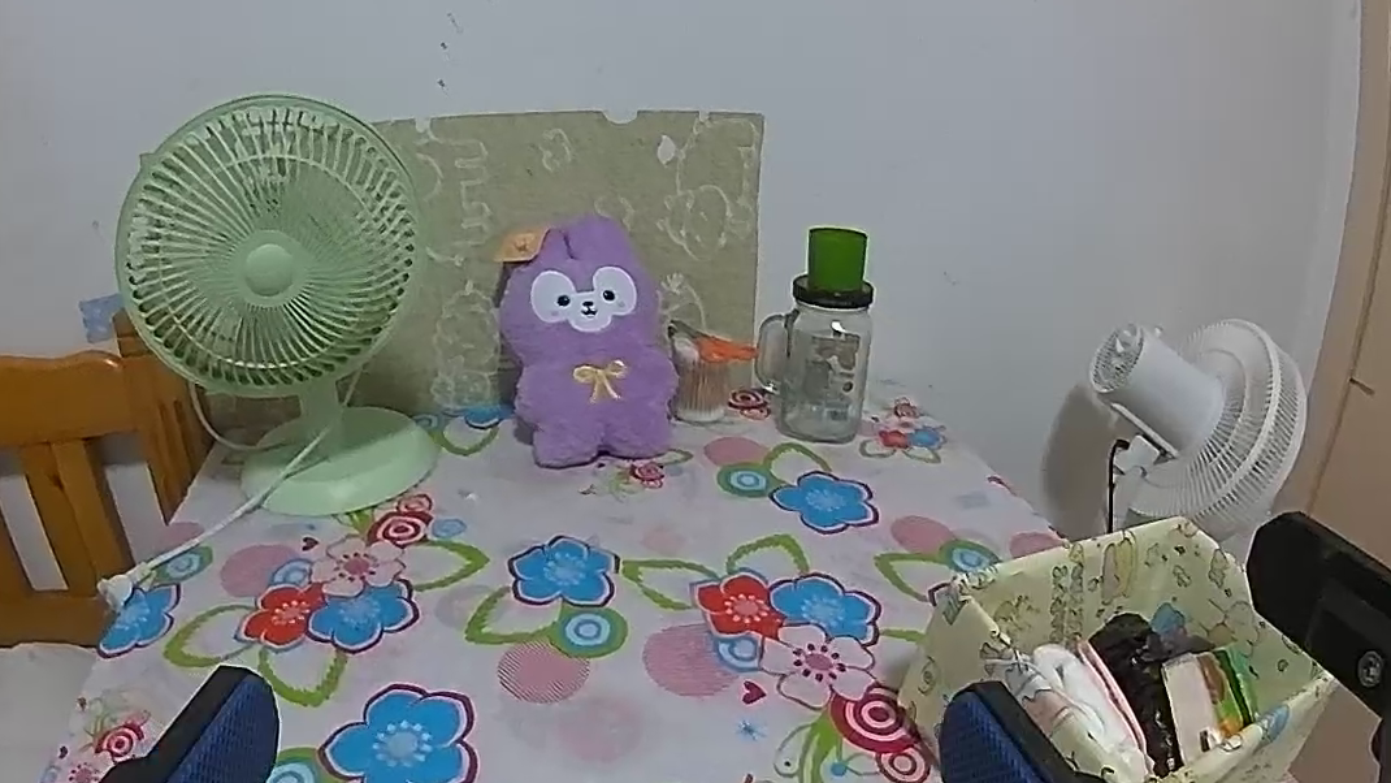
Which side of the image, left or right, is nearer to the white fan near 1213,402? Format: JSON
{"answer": "right"}
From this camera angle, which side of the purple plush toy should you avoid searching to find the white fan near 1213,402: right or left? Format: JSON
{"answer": "left"}
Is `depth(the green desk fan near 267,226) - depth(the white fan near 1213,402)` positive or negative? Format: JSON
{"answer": "negative"}
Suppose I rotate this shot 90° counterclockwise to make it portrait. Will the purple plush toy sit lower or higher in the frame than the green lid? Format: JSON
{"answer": "lower"}
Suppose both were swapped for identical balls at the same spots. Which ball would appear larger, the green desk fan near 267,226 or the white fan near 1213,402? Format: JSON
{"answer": "the green desk fan"}
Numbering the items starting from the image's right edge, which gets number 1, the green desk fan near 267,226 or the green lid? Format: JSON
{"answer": "the green lid"}
